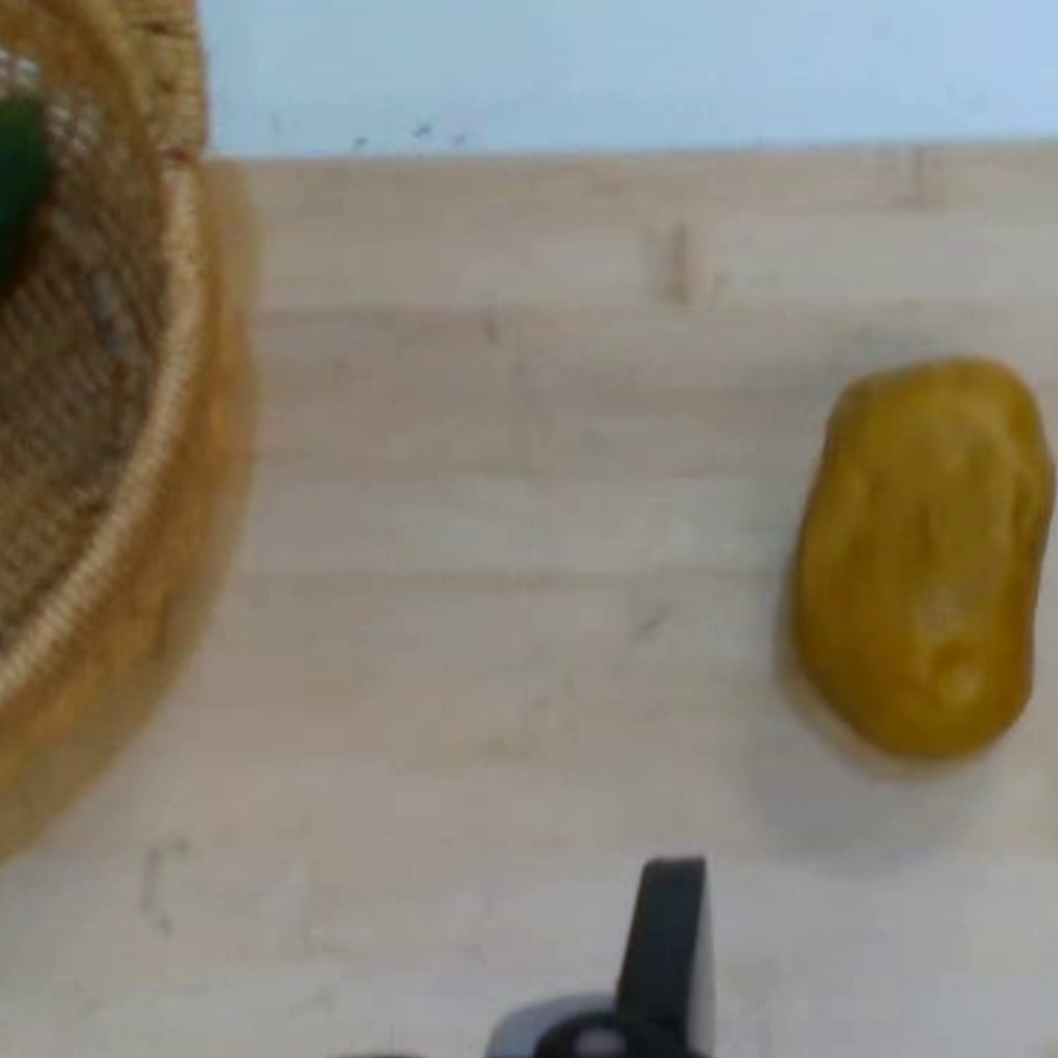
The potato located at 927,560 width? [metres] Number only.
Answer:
0.054
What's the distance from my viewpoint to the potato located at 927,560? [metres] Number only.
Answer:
0.380
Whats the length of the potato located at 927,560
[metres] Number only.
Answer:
0.092
